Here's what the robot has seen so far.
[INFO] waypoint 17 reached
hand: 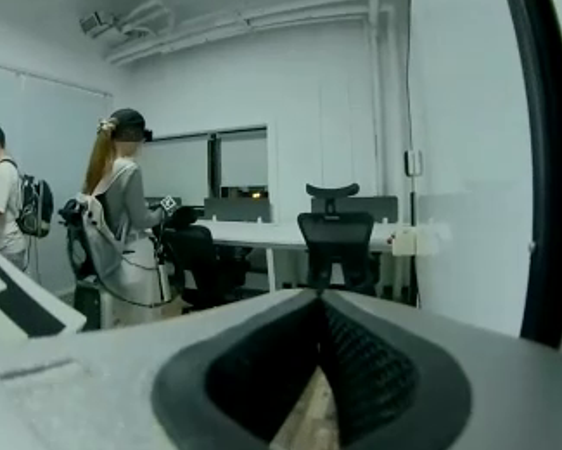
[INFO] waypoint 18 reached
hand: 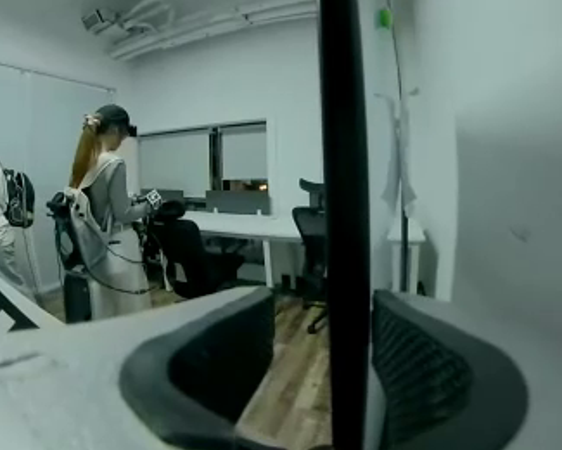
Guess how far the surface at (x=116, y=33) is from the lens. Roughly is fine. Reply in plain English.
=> Around 2.5 m.
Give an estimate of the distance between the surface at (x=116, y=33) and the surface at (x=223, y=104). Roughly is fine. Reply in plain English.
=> About 1.8 m, straight-line.
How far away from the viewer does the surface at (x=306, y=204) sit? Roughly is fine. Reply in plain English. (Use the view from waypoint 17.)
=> About 2.6 m from the camera.
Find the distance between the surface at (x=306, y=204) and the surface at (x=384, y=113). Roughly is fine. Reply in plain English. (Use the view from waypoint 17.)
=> Around 1.2 m, point to point.
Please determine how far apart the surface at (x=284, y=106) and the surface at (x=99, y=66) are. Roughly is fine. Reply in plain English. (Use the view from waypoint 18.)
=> That's roughly 2.5 m.
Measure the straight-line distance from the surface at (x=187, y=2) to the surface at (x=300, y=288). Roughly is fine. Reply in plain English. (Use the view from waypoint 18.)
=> ~3.6 m
